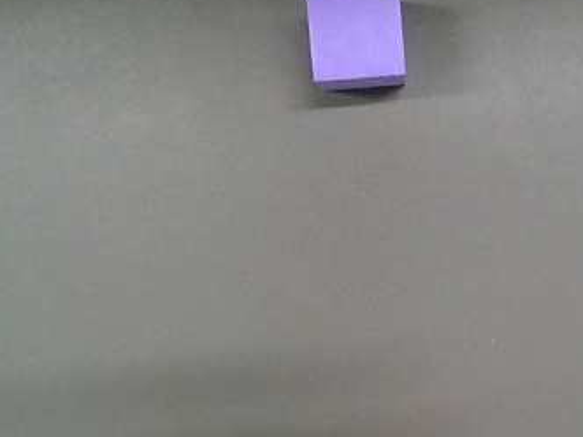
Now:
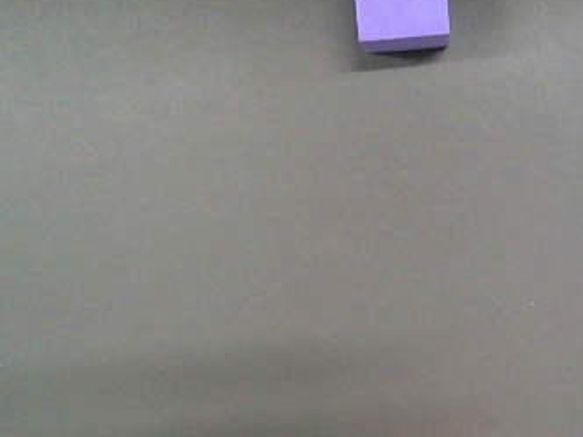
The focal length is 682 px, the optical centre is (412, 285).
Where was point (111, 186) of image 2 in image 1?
[60, 225]
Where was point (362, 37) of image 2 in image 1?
[317, 76]
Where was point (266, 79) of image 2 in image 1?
[220, 116]
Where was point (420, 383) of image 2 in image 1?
[380, 423]
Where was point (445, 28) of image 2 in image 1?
[401, 68]
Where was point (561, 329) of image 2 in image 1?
[522, 366]
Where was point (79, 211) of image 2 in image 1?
[27, 250]
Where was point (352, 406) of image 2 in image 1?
out of view
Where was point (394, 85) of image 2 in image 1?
[351, 122]
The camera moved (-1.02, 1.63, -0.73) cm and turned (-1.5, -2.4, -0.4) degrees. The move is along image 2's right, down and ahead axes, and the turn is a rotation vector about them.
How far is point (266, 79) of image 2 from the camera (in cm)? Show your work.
Same point in image 1: (220, 116)
Lens distortion: small
Without the rotation = (220, 116) rotated by (1.5, 2.4, 0.4) degrees = (251, 98)
Parallax in y = 98 − 79 = 19 px
Pixels from centre = 98 − 285 = -187 px
Depth = (focal length × move down − pixels from centre × move ahead) ÷ parallax = (682 × 1.63 − (-187) × (-0.73)) ÷ 19 = (1111.66 − 136.51) ÷ 19 = 975.15 ÷ 19 = 51.3 cm
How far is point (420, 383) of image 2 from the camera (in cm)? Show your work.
Same point in image 1: (380, 423)
Lens distortion: small
Without the rotation = (380, 423) rotated by (1.5, 2.4, 0.4) degrees = (408, 404)
Parallax in y = 404 − 383 = 21 px
Pixels from centre = 404 − 285 = 119 px
Depth = (focal length × move down − pixels from centre × move ahead) ÷ parallax = (682 × 1.63 − 119 × (-0.73)) ÷ 21 = (1111.66 − (-86.87)) ÷ 21 = 1198.53 ÷ 21 = 57.1 cm
